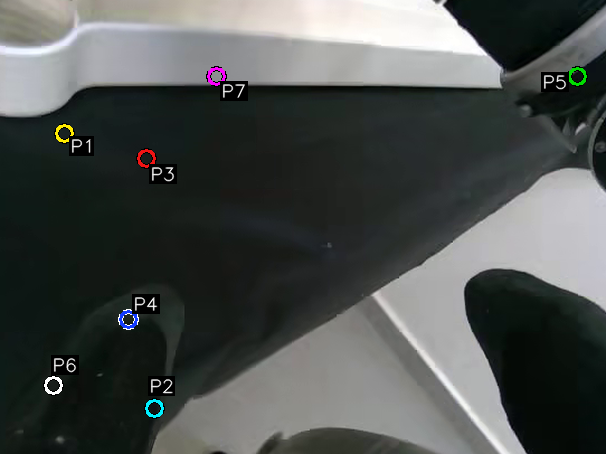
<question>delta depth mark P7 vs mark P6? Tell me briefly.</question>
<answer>Roughly 0.204 m farther from the camera.</answer>
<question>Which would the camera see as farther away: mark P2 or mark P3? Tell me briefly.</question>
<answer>Mark P3 is more distant.</answer>
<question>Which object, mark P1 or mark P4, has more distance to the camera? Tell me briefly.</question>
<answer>That's mark P1.</answer>
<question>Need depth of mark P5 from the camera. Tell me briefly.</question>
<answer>That's 0.183 m.</answer>
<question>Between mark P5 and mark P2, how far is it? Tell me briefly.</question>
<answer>It comes to 0.194 m.</answer>
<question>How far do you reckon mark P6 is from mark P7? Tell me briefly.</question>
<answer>I'd say 0.231 m.</answer>
